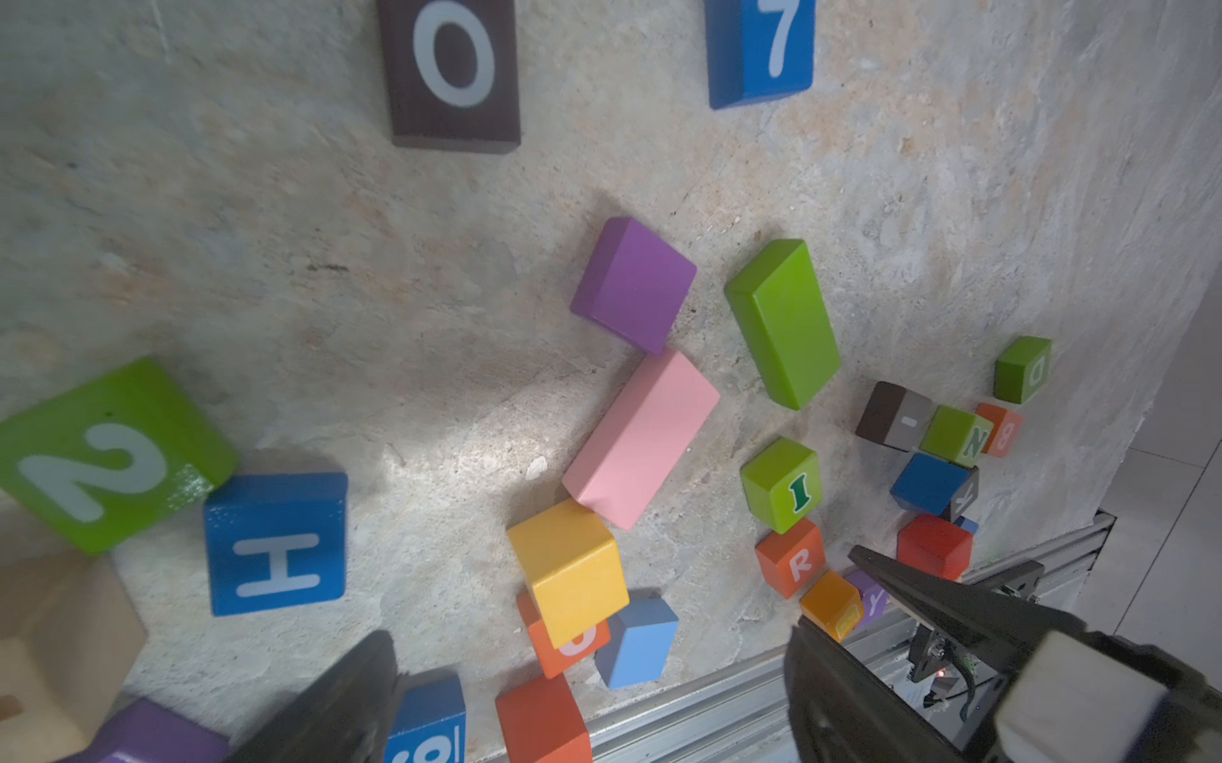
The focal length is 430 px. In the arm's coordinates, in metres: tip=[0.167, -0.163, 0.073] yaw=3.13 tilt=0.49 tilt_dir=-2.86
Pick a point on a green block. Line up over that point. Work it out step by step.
Green block: pixel (774, 295)
Going straight down, the gripper lands at: (511, 501)
Gap right in the picture ≈ 0.096 m
Gap up in the picture ≈ 0.062 m
Picture right, in the arm's axes = (cos(yaw), sin(yaw)) = (cos(3.13), sin(3.13)) = (-1.000, 0.012)
Picture up, in the arm's axes = (-sin(yaw), cos(yaw)) = (-0.012, -1.000)
Move = gap right * picture right + gap up * picture up = 0.096 * (-1.000, 0.012) + 0.062 * (-0.012, -1.000) = (-0.097, -0.061) m
Target = tip + move = (0.167, -0.163) + (-0.097, -0.061) = (0.070, -0.224) m
Distance to move = sqrt((-0.097)^2 + (-0.061)^2) = 0.115 m
Lined up before moving (within 0.02 m)? 0.115 >= 0.02, so no
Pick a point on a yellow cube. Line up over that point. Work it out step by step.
Yellow cube: pixel (566, 549)
Going straight down, the gripper lands at: (511, 501)
Gap right in the picture ≈ 0.011 m
Gap up in the picture ≈ -0.007 m
Picture right, in the arm's axes = (cos(yaw), sin(yaw)) = (cos(3.13), sin(3.13)) = (-1.000, 0.012)
Picture up, in the arm's axes = (-sin(yaw), cos(yaw)) = (-0.012, -1.000)
Move = gap right * picture right + gap up * picture up = 0.011 * (-1.000, 0.012) + (-0.007) * (-0.012, -1.000) = (-0.011, 0.007) m
Target = tip + move = (0.167, -0.163) + (-0.011, 0.007) = (0.156, -0.156) m
Distance to move = sqrt((-0.011)^2 + 0.007^2) = 0.013 m
Lined up before moving (within 0.02 m)? 0.013 < 0.02, so yes
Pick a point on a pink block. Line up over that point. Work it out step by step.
Pink block: pixel (646, 430)
Going straight down, the gripper lands at: (511, 501)
Gap right in the picture ≈ 0.045 m
Gap up in the picture ≈ 0.023 m
Picture right, in the arm's axes = (cos(yaw), sin(yaw)) = (cos(3.13), sin(3.13)) = (-1.000, 0.012)
Picture up, in the arm's axes = (-sin(yaw), cos(yaw)) = (-0.012, -1.000)
Move = gap right * picture right + gap up * picture up = 0.045 * (-1.000, 0.012) + 0.023 * (-0.012, -1.000) = (-0.045, -0.022) m
Target = tip + move = (0.167, -0.163) + (-0.045, -0.022) = (0.122, -0.185) m
Distance to move = sqrt((-0.045)^2 + (-0.022)^2) = 0.050 m
Lined up before moving (within 0.02 m)? 0.050 >= 0.02, so no
